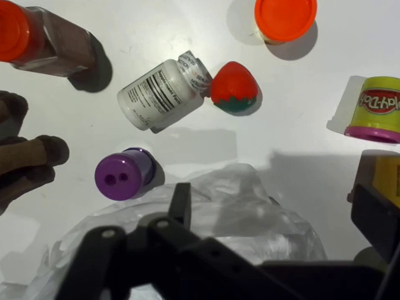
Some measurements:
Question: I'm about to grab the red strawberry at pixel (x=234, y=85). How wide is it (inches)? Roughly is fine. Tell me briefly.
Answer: The real width of the red strawberry at pixel (x=234, y=85) is roughly 2 in.

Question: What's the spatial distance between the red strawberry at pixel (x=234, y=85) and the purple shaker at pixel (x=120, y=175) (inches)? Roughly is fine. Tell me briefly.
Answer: Straight-line distance, the red strawberry at pixel (x=234, y=85) to the purple shaker at pixel (x=120, y=175): 5 in.

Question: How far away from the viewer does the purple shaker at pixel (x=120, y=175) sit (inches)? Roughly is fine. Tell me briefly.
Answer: The purple shaker at pixel (x=120, y=175) has a depth from the camera of 11 in.

